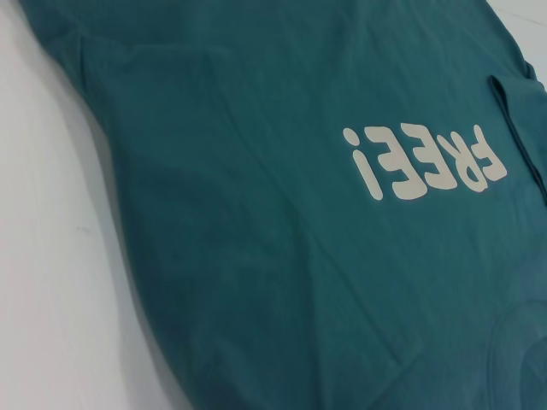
### I want to know how far pixel <488, 298> is from the shirt located at <257, 214>. (in centimeters)
16.3 centimeters

### What is the distance between the camera and pixel <510, 300> (centimeters)?
32.4 centimeters

### please estimate depth for pixel <514, 382>
(in centimeters)
28.8 centimeters

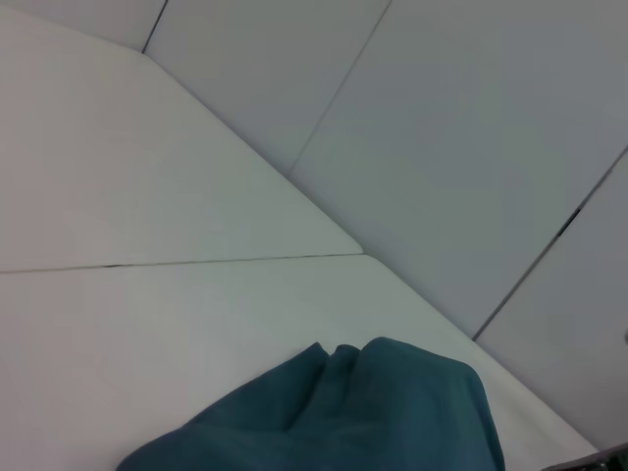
### I want to know how far the bench located at <148, 314> is from pixel <595, 169>. (in centimeters)
55.8 centimeters

### What is the distance between the camera and pixel <484, 277> (centimeters)?
79.9 centimeters

### please estimate depth for the bench located at <148, 314>
(in centimeters)
44.8 centimeters

